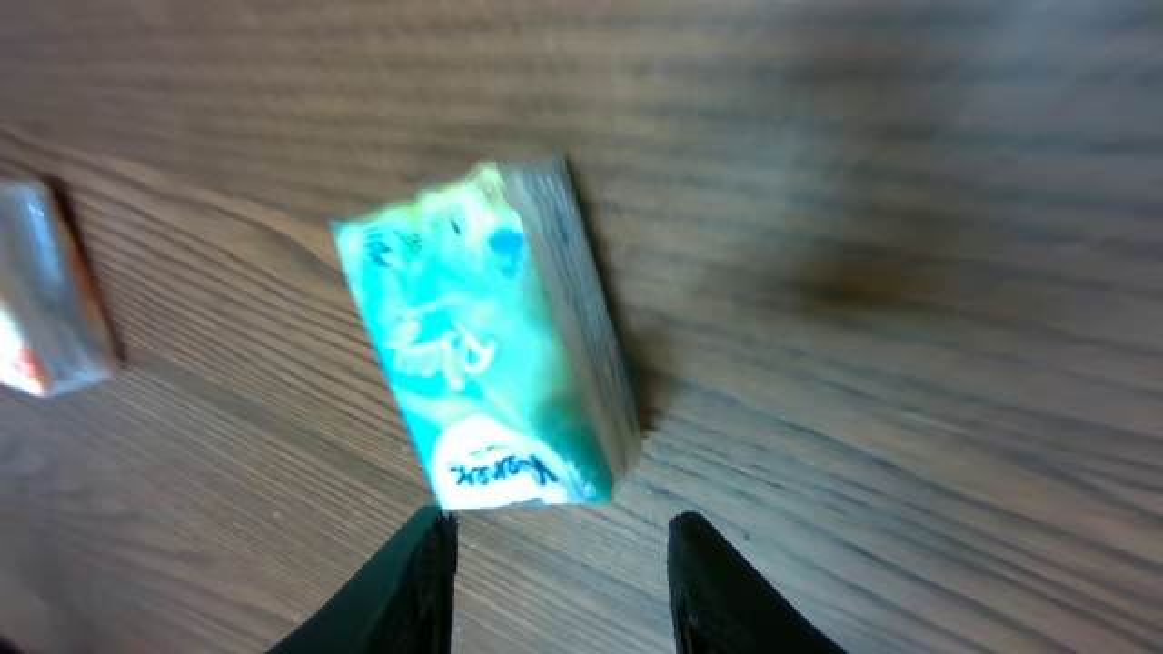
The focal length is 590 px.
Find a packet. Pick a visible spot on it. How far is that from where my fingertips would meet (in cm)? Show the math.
Where the fingertips would meet: pixel (575, 540), depth: about 9.5 cm
Packet: pixel (466, 260), depth: about 11.7 cm
Ahead = object depth - fingertip depth = 11.7 - 9.5 = 2.2 cm
Right of the fingertips: about -2.2 cm
Down from the fingertips: about -4.8 cm
Total distance = sqrt(ahead^2 + right^2 + down^2) = sqrt(2.2^2 + (-2.2)^2 + (-4.8)^2) = 5.7 cm
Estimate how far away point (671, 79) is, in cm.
11.9
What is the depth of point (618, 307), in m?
0.138
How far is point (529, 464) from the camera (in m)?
0.123
